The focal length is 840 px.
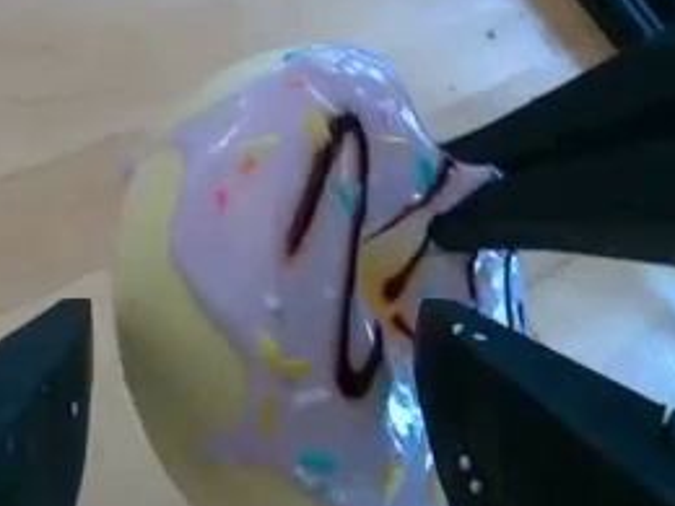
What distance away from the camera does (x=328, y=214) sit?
129mm

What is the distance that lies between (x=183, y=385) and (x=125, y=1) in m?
0.289

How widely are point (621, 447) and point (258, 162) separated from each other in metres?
0.068

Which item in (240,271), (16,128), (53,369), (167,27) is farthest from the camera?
(167,27)

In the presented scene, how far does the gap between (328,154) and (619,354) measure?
0.348m

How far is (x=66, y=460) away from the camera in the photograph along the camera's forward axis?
8.7 cm

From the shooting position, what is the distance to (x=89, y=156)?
12.81 inches

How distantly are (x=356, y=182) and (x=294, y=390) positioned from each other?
0.035 meters

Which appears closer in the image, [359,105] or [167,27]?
[359,105]

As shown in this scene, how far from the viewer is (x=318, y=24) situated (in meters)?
0.425

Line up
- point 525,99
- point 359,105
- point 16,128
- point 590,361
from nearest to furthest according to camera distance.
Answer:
1. point 359,105
2. point 16,128
3. point 590,361
4. point 525,99

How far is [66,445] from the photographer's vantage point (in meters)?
0.086

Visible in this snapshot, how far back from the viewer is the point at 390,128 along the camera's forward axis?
0.472ft

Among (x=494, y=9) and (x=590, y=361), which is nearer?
(x=590, y=361)

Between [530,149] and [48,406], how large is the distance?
9.9cm

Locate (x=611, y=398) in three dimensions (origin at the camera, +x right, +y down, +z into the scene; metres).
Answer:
(0.024, 0.013, 0.083)

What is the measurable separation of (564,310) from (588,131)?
30.2cm

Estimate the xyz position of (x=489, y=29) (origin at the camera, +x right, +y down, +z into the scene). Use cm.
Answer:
(8.3, -12.7, 49.8)

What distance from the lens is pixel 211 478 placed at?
4.87 inches

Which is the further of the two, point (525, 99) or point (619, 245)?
point (525, 99)

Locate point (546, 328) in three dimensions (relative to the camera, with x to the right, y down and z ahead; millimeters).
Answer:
(94, 34, 428)

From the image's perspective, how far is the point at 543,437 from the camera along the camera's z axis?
75 mm

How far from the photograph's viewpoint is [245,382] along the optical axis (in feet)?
0.388
